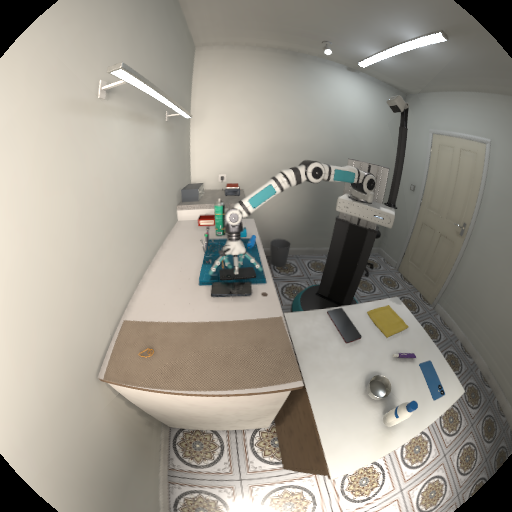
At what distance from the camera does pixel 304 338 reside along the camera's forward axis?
0.600 meters

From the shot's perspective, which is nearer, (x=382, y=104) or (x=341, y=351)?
(x=341, y=351)

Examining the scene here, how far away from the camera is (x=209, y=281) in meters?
0.829

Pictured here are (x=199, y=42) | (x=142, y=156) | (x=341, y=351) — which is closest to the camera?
(x=341, y=351)

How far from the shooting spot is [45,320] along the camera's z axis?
238 mm

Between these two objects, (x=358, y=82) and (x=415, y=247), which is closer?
(x=358, y=82)

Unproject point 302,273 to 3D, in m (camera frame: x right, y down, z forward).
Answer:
(0.543, 0.204, 2.224)

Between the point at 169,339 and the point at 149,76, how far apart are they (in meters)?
1.227

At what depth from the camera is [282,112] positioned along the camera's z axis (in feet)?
5.488

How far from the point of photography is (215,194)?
1778 millimetres

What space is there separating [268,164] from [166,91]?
1.329 metres

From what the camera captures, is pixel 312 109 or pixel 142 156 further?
pixel 312 109

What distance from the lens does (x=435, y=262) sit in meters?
1.647

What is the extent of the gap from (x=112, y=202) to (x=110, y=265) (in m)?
0.232

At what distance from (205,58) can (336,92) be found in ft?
4.933

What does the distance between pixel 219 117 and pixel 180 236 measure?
1376 mm

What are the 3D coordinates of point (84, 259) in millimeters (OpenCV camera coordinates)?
(-508, 10, 419)

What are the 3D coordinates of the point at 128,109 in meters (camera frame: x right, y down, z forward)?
(-0.534, -0.614, 0.526)

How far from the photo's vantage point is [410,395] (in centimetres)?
35.7

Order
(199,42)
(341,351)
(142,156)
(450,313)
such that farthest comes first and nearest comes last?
(450,313) → (199,42) → (142,156) → (341,351)

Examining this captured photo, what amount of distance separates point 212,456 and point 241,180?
237.7 cm

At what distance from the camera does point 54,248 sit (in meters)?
0.293

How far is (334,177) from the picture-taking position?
0.807m
